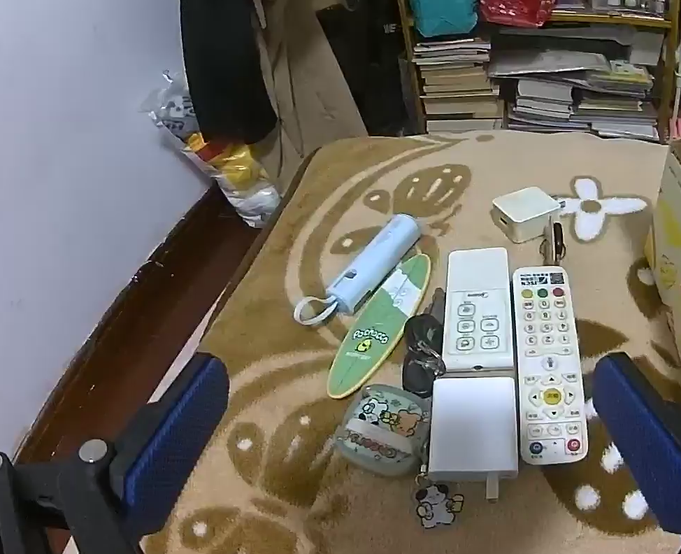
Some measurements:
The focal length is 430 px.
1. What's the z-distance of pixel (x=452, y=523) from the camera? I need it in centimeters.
22.2 centimeters.
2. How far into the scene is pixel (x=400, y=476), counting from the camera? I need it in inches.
10.0 inches.
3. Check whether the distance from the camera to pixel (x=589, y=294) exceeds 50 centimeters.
No.
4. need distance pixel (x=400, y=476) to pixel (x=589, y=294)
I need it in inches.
7.8 inches.
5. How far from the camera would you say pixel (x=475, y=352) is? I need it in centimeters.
28.0 centimeters.
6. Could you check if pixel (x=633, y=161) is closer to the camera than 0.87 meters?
Yes.
